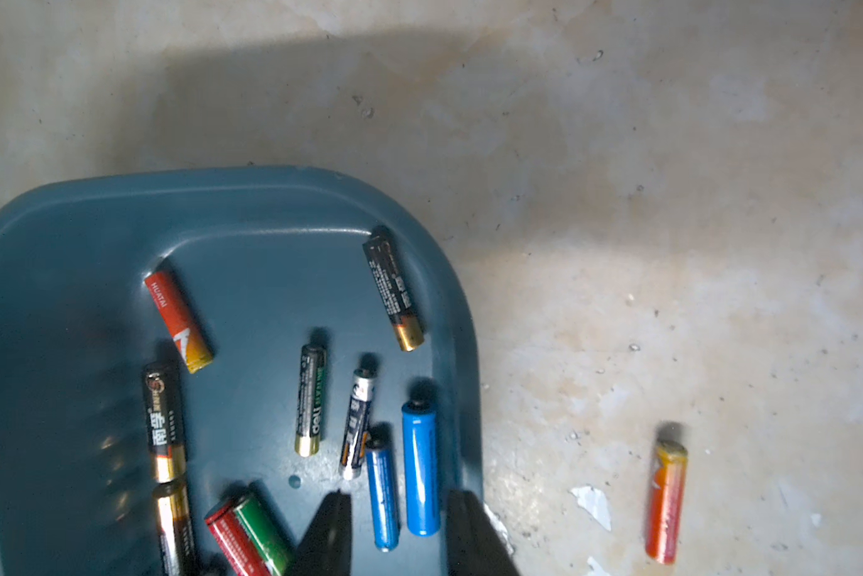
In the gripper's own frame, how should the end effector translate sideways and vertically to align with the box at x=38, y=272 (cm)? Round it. 11 centimetres to the left, then 3 centimetres up.
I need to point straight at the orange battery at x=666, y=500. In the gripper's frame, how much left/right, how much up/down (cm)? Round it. 11 centimetres to the right, then 5 centimetres down.
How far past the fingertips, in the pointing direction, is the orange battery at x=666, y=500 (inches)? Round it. 2 inches.
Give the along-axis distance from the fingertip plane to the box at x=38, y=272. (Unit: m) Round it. 0.06 metres.
